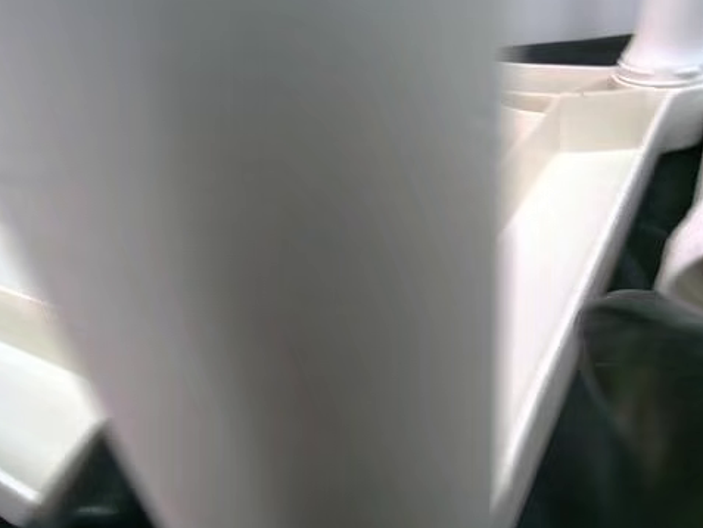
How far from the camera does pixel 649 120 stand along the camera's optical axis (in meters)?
0.286

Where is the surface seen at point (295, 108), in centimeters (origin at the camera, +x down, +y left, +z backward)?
(-1.2, 0.4, -4.8)

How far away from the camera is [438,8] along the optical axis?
0.050m

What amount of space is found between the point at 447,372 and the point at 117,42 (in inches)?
1.74

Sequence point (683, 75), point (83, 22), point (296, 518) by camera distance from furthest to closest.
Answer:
point (683, 75) → point (296, 518) → point (83, 22)

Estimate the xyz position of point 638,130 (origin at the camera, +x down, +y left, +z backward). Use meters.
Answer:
(-0.065, -0.140, -0.288)

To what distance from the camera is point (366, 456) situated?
62mm

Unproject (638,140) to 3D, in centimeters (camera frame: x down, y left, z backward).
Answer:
(-6.0, -14.0, -28.9)

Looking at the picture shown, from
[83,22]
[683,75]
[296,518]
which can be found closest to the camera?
[83,22]

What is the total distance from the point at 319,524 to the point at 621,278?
6.84 inches

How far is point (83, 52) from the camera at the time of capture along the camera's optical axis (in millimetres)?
45

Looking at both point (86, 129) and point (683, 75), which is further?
point (683, 75)

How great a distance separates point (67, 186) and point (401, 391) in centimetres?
3.6

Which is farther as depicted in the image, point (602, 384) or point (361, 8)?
point (602, 384)

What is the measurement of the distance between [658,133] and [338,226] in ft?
0.866

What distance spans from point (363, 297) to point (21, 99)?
1.25 inches

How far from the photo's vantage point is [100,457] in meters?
0.069

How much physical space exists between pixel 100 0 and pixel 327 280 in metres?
0.027

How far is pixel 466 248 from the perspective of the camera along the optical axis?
61 millimetres

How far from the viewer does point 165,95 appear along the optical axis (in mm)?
47

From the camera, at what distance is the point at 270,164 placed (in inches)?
1.94

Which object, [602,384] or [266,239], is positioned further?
[602,384]

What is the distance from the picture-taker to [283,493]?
0.208 ft
